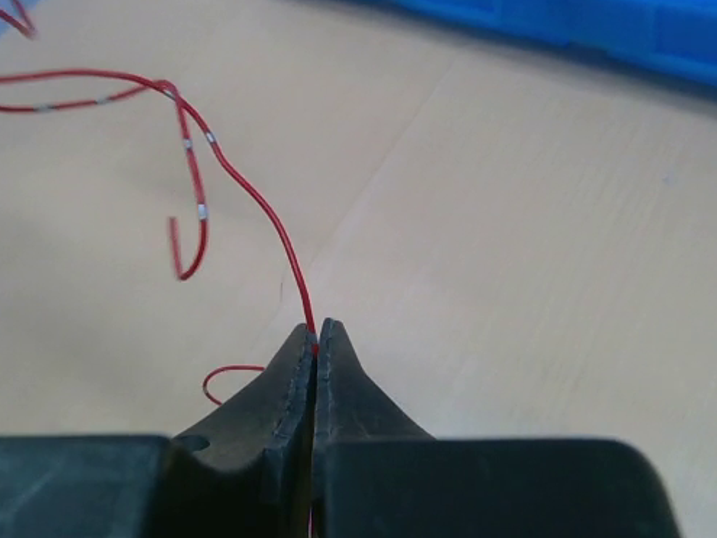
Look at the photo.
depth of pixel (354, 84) 37 cm
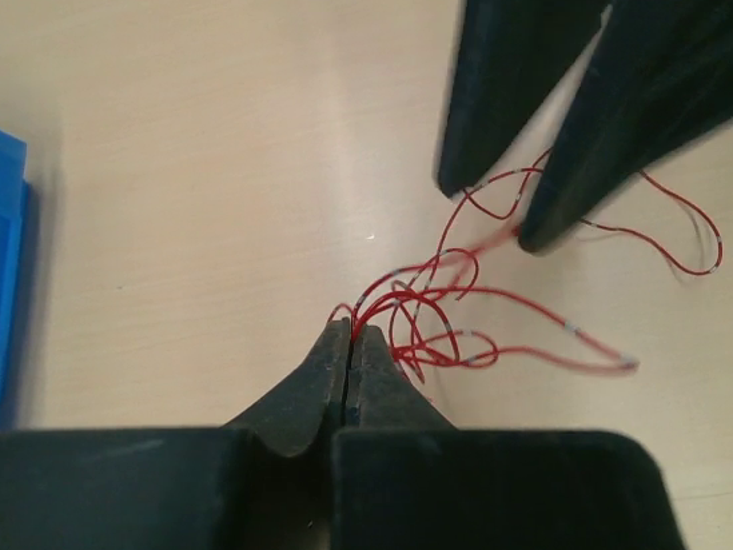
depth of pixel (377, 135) 27 cm
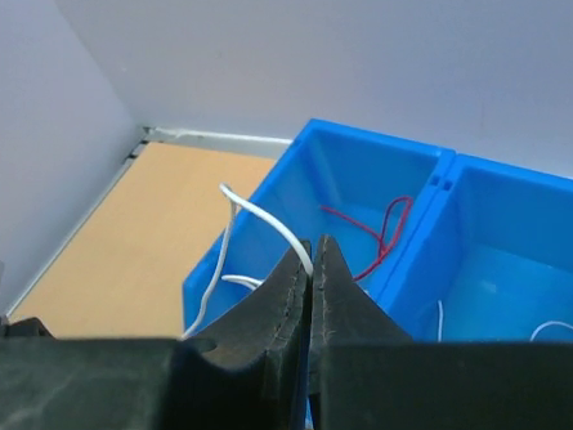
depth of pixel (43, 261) 70 cm
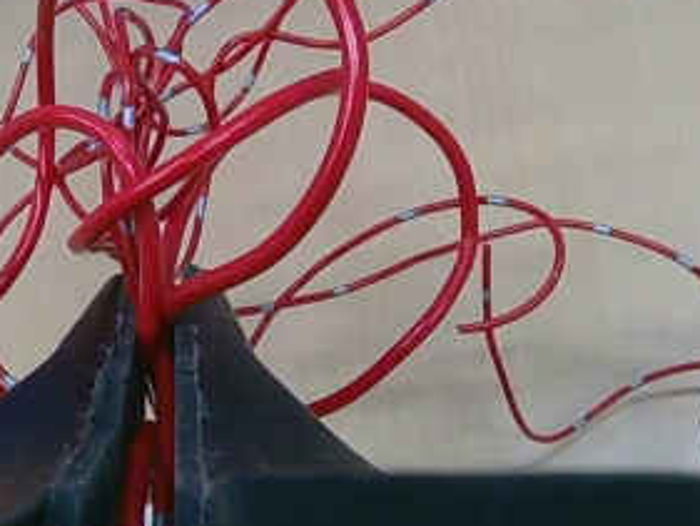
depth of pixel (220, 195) 26 cm
